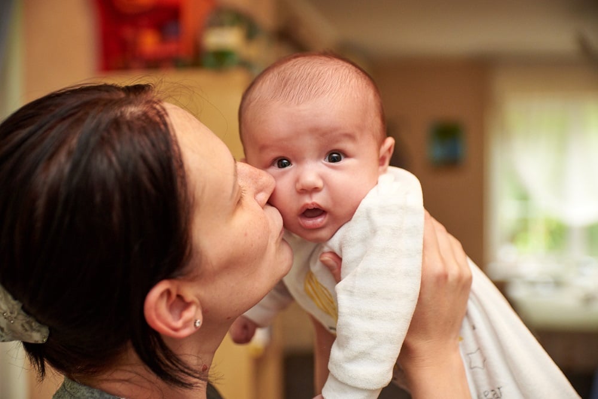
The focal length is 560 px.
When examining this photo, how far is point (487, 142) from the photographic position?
281 inches

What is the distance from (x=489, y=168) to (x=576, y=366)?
12.9 feet

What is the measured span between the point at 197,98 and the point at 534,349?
1616 millimetres

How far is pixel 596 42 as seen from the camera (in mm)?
6133

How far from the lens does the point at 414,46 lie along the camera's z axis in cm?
673

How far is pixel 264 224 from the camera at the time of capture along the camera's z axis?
0.79 meters

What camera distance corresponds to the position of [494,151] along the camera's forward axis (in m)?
7.37

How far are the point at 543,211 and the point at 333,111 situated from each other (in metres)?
7.33

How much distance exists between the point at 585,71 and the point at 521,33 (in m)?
1.66

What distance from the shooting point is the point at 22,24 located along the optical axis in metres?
2.70

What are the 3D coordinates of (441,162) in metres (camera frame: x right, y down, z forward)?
(1.85, -0.48, 7.26)

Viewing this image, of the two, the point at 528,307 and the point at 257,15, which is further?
the point at 528,307

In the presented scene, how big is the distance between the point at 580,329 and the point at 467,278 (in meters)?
3.61

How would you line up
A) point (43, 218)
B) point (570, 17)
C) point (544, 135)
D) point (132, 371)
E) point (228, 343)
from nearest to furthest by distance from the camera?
point (43, 218) → point (132, 371) → point (228, 343) → point (570, 17) → point (544, 135)

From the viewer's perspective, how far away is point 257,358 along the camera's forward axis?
272 centimetres

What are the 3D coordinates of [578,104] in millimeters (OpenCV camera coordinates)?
(3638, -1237, 7266)

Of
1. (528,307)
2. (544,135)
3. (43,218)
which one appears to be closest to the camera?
(43,218)

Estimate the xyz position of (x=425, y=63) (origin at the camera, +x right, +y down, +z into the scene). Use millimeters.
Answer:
(1671, -1801, 7375)

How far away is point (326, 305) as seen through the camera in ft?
3.16

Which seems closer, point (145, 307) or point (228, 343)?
point (145, 307)

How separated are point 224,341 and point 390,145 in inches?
56.5

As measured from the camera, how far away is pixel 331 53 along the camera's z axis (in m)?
1.03

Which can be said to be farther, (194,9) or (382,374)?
(194,9)
